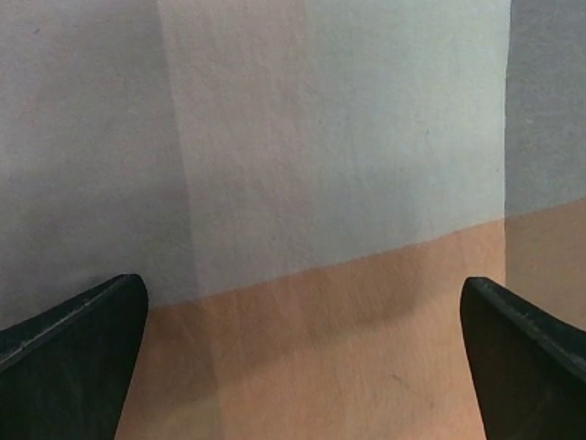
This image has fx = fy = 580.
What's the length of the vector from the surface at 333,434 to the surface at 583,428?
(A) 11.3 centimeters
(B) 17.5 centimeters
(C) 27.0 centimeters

A

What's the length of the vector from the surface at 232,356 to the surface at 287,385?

2.1 centimeters.

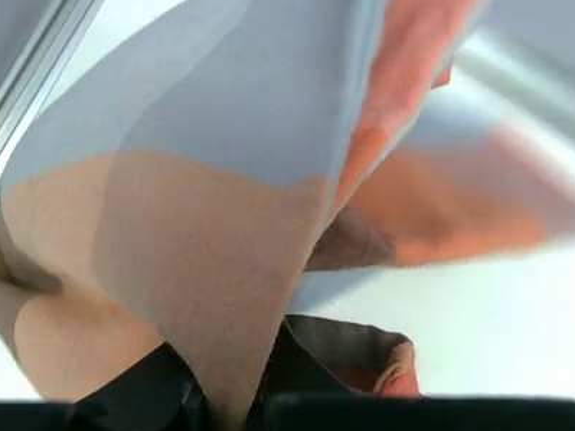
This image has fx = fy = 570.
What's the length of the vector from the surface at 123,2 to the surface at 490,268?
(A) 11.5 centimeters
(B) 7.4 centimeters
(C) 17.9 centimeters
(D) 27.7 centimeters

D

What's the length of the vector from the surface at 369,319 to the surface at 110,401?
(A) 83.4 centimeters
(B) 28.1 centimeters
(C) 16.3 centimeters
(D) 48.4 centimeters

B

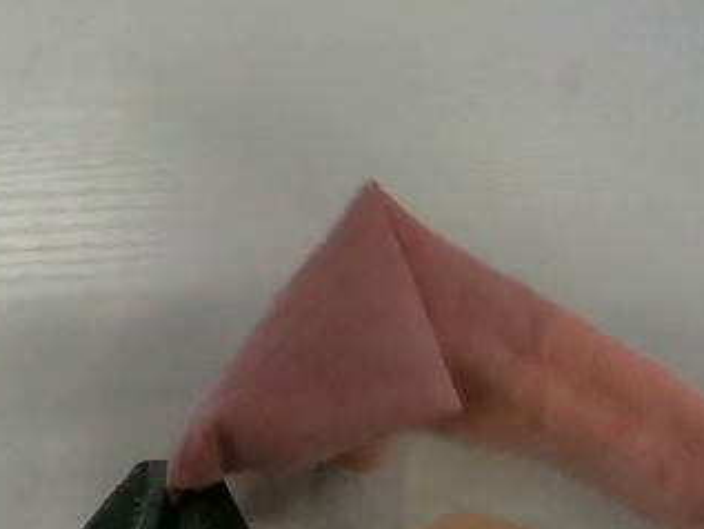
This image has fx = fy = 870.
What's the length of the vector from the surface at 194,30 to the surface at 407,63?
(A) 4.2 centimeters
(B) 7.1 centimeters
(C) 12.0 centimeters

B

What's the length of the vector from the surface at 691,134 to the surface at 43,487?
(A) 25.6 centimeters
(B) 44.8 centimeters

A

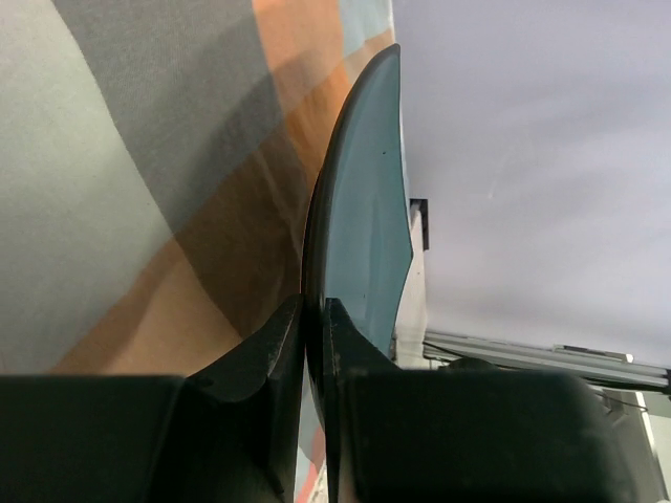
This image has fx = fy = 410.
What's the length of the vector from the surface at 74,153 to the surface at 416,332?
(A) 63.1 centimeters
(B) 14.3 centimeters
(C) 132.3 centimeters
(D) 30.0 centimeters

A

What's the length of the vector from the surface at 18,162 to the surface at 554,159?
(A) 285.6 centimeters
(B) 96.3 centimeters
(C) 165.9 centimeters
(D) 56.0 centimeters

D

